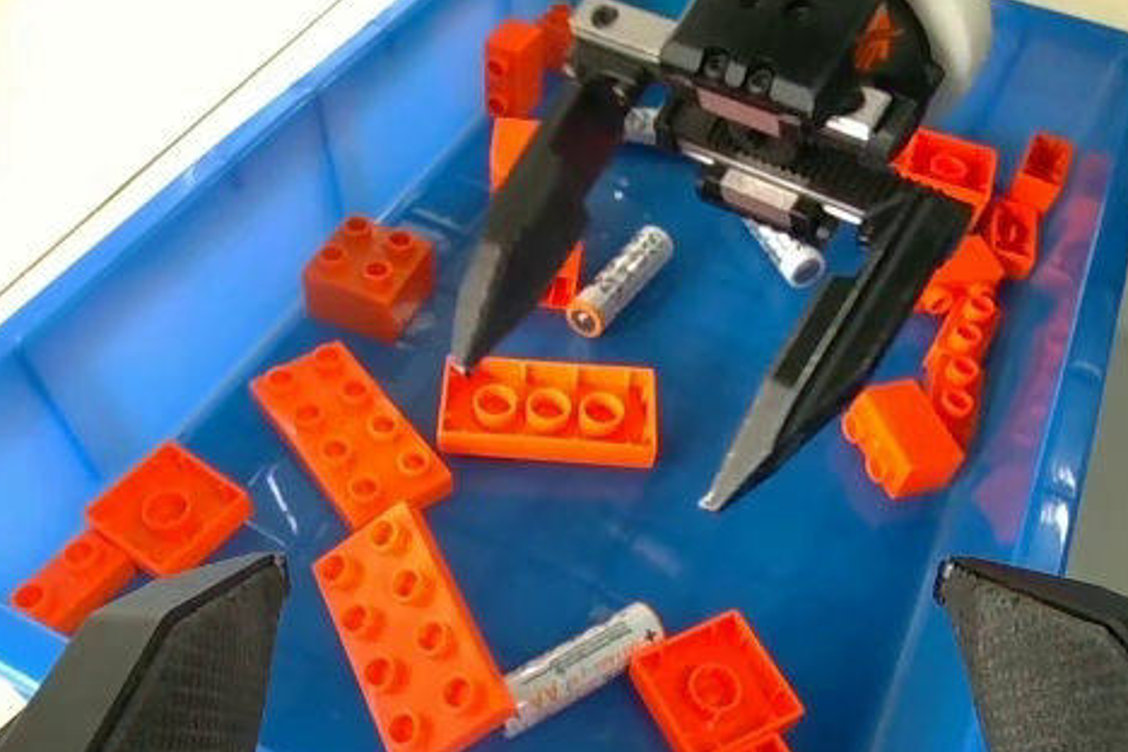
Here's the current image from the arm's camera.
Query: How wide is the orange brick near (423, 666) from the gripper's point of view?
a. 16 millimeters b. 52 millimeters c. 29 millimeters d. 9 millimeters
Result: c
